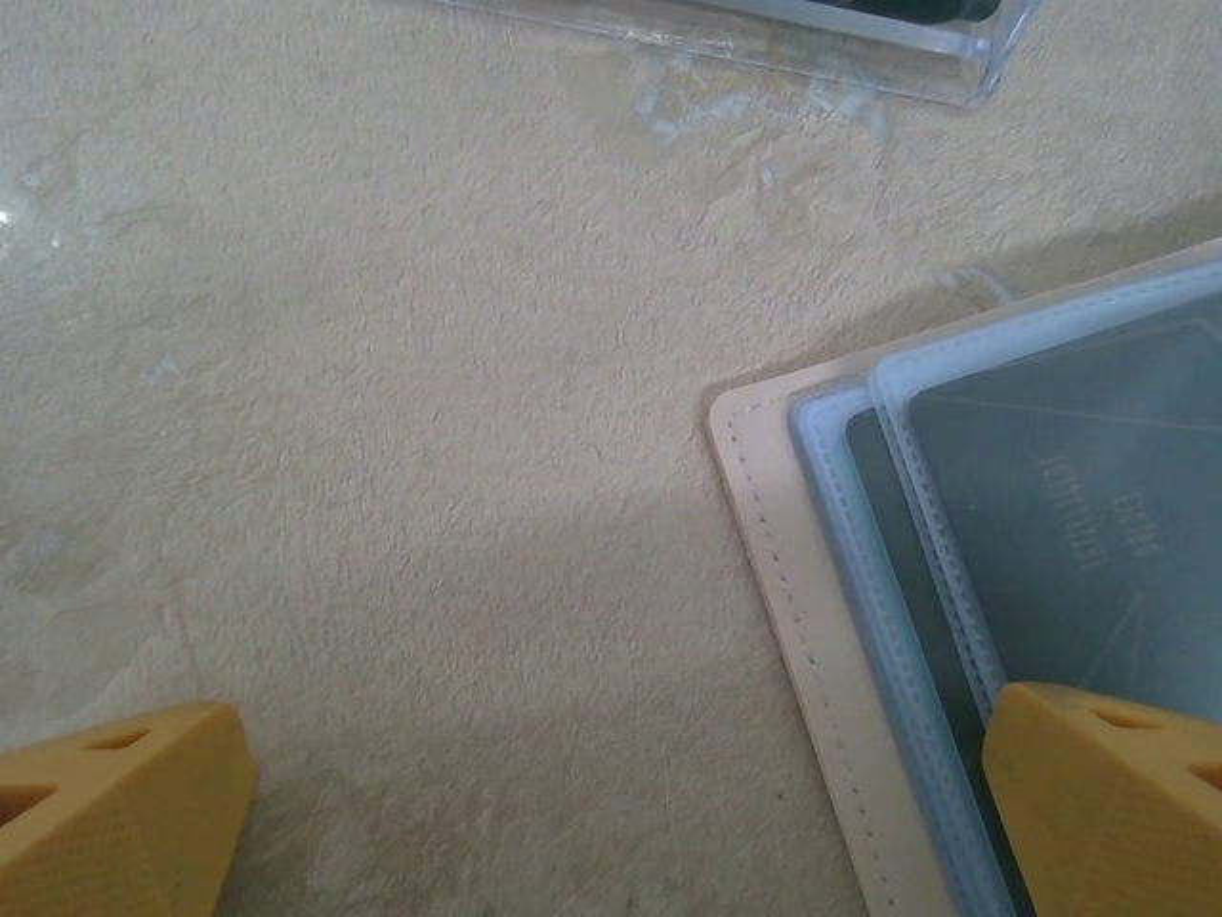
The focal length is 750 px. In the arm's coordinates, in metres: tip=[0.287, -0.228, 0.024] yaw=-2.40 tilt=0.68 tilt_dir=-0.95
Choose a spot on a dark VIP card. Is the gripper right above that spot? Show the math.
Dark VIP card: at (1075, 453)
Going straight down, the gripper lands at: (603, 716)
Error right in the image ≈ 0.066 m
Error up in the image ≈ 0.037 m
Image right, in the arm's axes = (cos(yaw), sin(yaw)) = (cos(-2.40), sin(-2.40)) = (-0.737, -0.675)
Image up, in the arm's axes = (-sin(yaw), cos(yaw)) = (0.675, -0.737)
Move = error right * image right + error up * image up = 0.066 * (-0.737, -0.675) + 0.037 * (0.675, -0.737) = (-0.024, -0.072) m
Target = tip + move = (0.287, -0.228) + (-0.024, -0.072) = (0.263, -0.300) m
Distance to move = sqrt((-0.024)^2 + (-0.072)^2) = 0.076 m
Lined up (within 0.02 m)? 0.076 >= 0.02, so no
